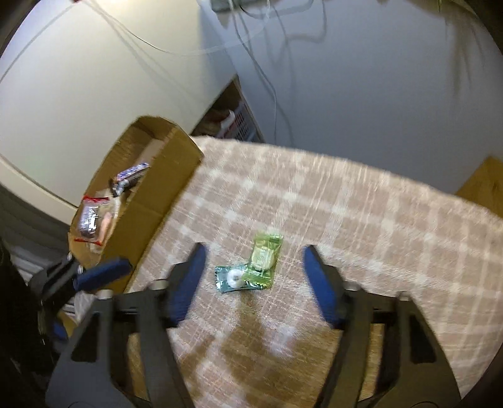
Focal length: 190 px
**Question:** gripper aperture needed for the green wrapper at column 259, row 272?
**Answer:** 23 millimetres

**Question:** From the camera's point of view, is the green wrapper at column 259, row 272 or the cardboard box at column 154, row 141 farther away?
**Answer:** the cardboard box

**Question:** From where this photo was taken, how far away is the plaid cloth?
**Answer:** 134 millimetres

